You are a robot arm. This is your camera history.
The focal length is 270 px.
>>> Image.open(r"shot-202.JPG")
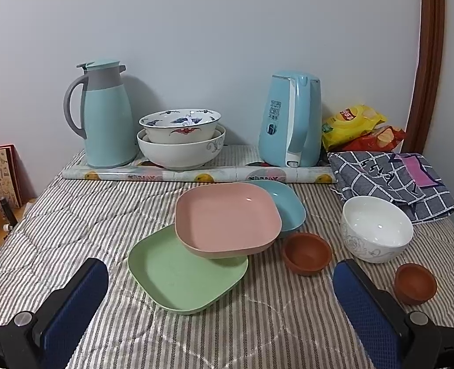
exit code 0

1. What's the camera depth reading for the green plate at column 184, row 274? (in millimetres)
350 millimetres
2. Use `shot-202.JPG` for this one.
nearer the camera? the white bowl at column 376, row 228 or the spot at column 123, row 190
The white bowl at column 376, row 228
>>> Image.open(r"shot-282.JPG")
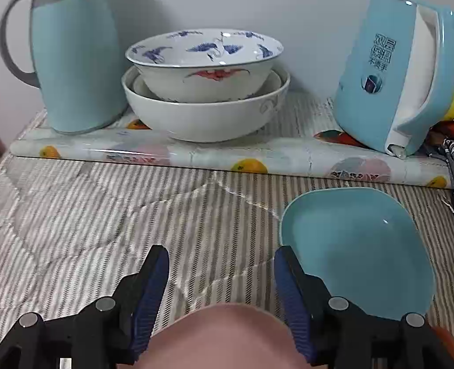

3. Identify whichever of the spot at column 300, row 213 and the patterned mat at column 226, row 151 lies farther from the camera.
The patterned mat at column 226, row 151
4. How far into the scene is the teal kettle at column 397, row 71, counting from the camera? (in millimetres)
239 millimetres
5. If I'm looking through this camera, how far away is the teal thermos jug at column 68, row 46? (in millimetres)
246 millimetres
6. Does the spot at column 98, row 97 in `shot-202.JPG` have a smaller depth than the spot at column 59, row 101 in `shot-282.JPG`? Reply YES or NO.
NO
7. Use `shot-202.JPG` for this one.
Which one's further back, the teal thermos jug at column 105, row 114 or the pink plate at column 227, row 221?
The teal thermos jug
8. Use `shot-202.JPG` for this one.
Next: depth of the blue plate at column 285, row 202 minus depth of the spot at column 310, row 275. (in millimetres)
141 millimetres
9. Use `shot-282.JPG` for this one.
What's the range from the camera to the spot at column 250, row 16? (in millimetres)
338 millimetres
